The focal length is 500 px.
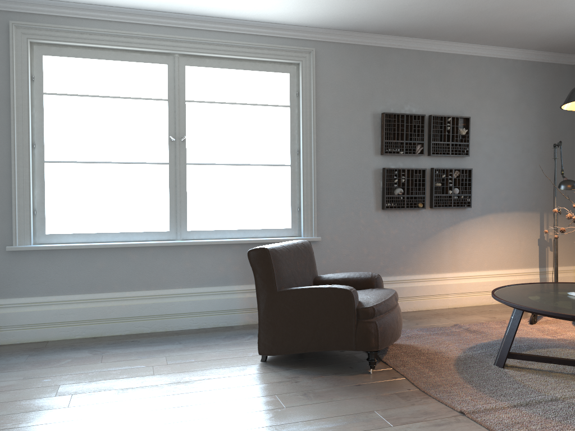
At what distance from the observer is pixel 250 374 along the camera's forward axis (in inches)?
125

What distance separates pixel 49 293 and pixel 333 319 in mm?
2415

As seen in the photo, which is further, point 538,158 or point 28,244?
point 538,158

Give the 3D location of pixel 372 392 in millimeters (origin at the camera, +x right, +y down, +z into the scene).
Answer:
(481, 1027, 2835)

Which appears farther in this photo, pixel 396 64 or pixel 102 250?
pixel 396 64

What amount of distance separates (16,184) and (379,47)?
11.6 feet

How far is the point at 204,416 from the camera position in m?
2.54

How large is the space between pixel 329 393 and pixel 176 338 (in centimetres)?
167

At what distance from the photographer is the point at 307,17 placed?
4.39m

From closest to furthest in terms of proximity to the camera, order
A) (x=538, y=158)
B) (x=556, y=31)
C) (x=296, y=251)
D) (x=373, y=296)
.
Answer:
1. (x=373, y=296)
2. (x=296, y=251)
3. (x=556, y=31)
4. (x=538, y=158)

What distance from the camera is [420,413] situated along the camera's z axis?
8.34 ft

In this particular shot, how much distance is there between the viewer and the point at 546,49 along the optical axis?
17.7 ft

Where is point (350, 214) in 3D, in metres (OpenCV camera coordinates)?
(0.62, 0.02, 4.86)

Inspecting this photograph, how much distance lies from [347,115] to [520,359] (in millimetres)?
2670

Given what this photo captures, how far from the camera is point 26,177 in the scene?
3999 millimetres

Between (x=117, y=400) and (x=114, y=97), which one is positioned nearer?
(x=117, y=400)

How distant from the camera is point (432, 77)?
16.8 feet

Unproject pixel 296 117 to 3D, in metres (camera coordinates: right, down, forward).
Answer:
(0.09, -0.91, 4.75)

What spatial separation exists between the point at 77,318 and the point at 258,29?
2.97m

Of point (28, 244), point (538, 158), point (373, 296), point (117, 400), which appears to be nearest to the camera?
point (117, 400)

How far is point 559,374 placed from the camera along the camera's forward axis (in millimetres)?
3082

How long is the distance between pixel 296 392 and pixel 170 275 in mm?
1912

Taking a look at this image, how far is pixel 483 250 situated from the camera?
5.33 meters
